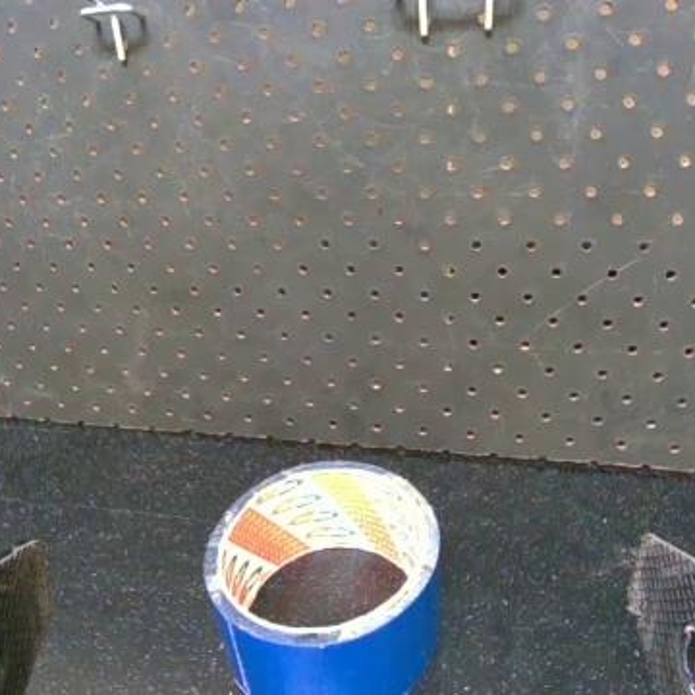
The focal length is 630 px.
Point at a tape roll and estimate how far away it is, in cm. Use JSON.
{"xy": [329, 504], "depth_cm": 28.0}
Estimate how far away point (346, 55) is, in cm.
29.0
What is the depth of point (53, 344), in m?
0.391
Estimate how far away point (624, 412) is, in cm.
31.8
